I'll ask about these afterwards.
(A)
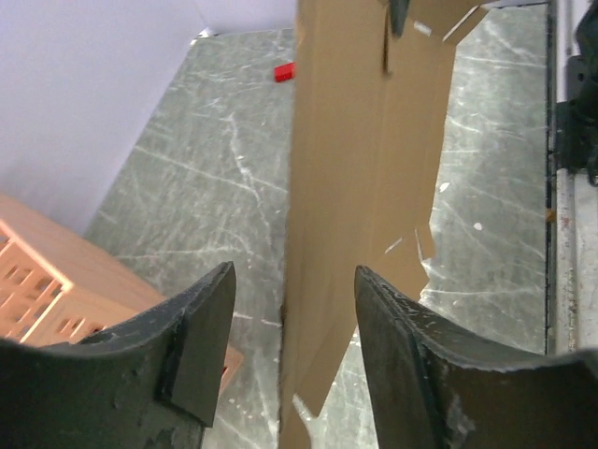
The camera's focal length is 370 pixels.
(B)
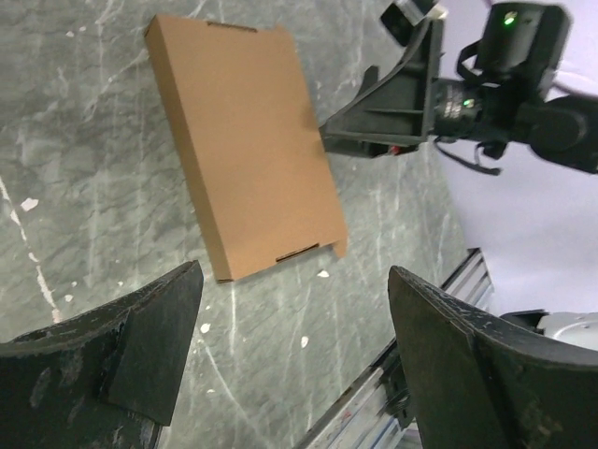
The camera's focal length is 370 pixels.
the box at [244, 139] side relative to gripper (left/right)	Left
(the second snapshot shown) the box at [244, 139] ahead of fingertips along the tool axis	16.1 cm
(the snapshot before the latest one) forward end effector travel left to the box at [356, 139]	9.4 cm
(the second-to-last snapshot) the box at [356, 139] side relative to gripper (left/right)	Right
